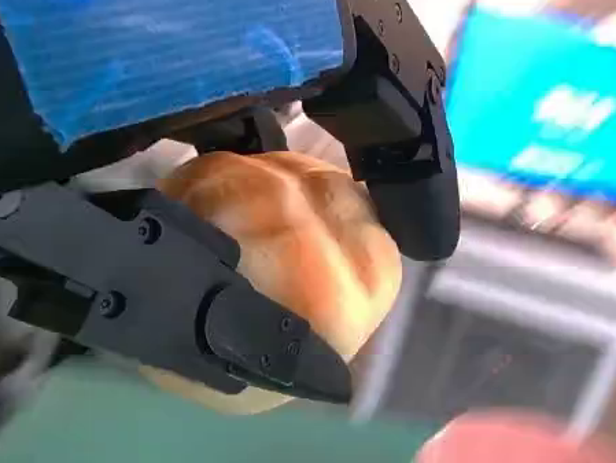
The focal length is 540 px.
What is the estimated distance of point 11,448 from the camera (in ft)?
1.213

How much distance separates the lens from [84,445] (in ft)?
1.268

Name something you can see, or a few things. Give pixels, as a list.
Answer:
- bread roll (297,257)

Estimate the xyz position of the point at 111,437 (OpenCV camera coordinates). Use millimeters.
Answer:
(-140, 148, 399)

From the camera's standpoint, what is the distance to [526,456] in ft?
1.199

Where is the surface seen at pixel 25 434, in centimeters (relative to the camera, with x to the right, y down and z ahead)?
(-19.2, 13.9, 38.4)

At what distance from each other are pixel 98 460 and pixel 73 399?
0.233 feet

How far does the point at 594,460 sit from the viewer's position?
14.05 inches

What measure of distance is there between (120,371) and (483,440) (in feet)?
0.997

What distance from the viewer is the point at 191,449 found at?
0.407 meters

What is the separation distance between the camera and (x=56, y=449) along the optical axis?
14.84 inches

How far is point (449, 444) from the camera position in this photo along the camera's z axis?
0.341 metres

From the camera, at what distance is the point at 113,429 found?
40.9 centimetres
